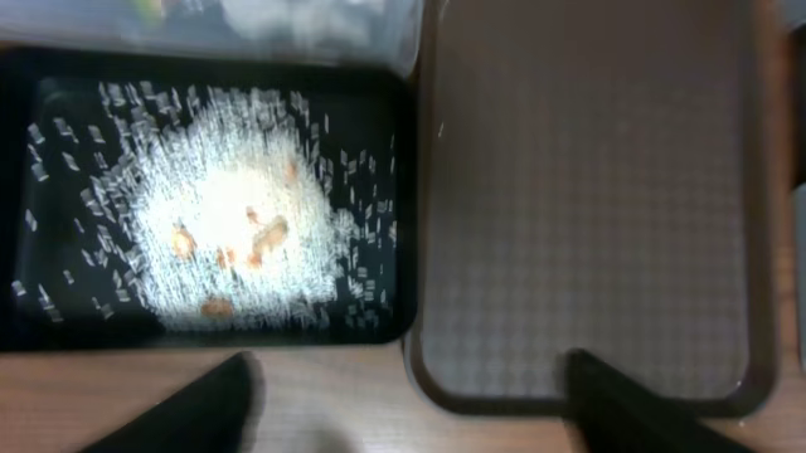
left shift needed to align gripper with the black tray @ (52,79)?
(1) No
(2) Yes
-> 2
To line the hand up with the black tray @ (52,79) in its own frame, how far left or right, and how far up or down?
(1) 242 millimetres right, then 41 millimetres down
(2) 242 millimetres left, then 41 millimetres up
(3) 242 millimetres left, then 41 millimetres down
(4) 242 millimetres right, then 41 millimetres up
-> 2
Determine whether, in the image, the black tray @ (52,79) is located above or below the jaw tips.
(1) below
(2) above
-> 2
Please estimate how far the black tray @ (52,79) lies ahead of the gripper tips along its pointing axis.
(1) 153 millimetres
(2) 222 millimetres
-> 2
